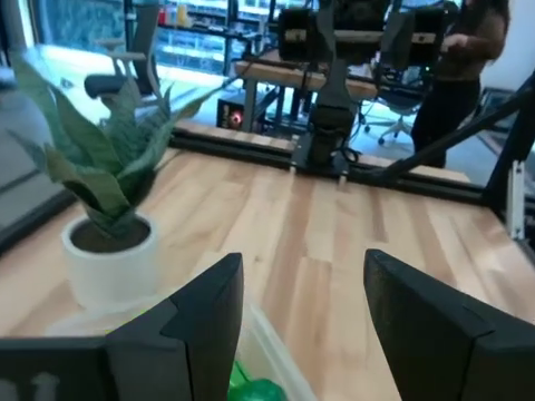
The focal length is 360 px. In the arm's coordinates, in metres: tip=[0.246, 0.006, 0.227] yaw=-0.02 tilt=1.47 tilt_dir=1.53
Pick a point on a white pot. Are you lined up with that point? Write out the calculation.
White pot: pixel (115, 279)
Spot straight below the gripper: below the image
Error right in the image ≈ -0.134 m
Error up in the image ≈ 0.201 m
Image right, in the arm's axes = (cos(yaw), sin(yaw)) = (cos(-0.02), sin(-0.02)) = (1.000, -0.020)
Image up, in the arm's axes = (-sin(yaw), cos(yaw)) = (0.020, 1.000)
Move = error right × image right + error up × image up = -0.134 × (1.000, -0.020) + 0.201 × (0.020, 1.000) = (-0.130, 0.204) m
Target = tip + move = (0.246, 0.006) + (-0.130, 0.204) = (0.116, 0.210) m
Length of the move = √((-0.130)² + 0.204²) = 0.242 m
Lined up (within 0.02 m)? 0.242 ≥ 0.02, so no
